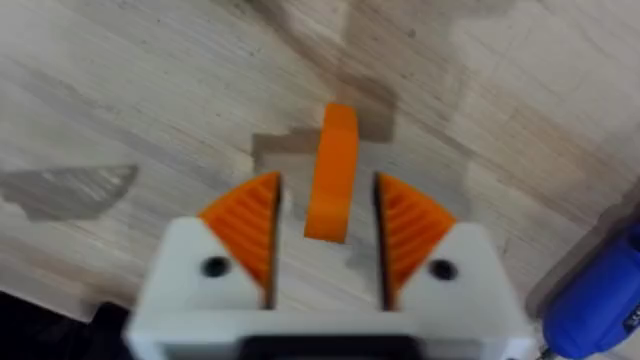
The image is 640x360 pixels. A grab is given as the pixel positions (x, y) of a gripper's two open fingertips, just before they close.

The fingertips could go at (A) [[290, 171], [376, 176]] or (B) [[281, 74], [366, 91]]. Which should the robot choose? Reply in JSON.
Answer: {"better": "A", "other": "misses"}

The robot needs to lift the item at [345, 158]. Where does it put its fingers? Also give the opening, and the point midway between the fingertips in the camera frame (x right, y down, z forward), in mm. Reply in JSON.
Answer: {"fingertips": [[292, 167], [372, 180]], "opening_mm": 42, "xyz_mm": [4, 0, 190]}

